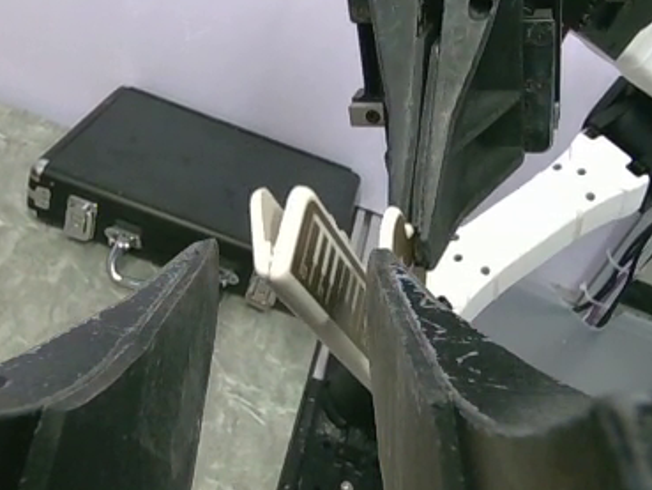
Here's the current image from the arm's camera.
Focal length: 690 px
Query: How distant is the flat black box near (200, 177) from the surface at (566, 321)?
(A) 827 mm
(B) 443 mm
Result: B
Query: Is the flat black box near (200, 177) in excess of 300 mm from the lens?
(A) Yes
(B) No
Result: A
Query: Can you tell how far the surface at (108, 437) is from the camera?
(A) 76 mm
(B) 145 mm
Result: A
Query: Along the viewing direction, how far away is the surface at (7, 25)?
(A) 772 mm
(B) 128 mm
(C) 424 mm
(D) 233 mm
Result: A
Query: How far off is the surface at (83, 130) from whoever took this picture?
(A) 689 mm
(B) 1091 mm
(C) 435 mm
Result: A
Query: How far do you reckon the surface at (108, 437) is from the surface at (333, 278)?
(A) 37 mm
(B) 72 mm
Result: B
Query: How much distance separates the camera from the surface at (124, 275)?
(A) 1116 mm
(B) 640 mm
Result: B
Query: camera to the surface at (566, 321) distance pls
(A) 1542 mm
(B) 417 mm
(C) 802 mm
(D) 2967 mm
Result: C
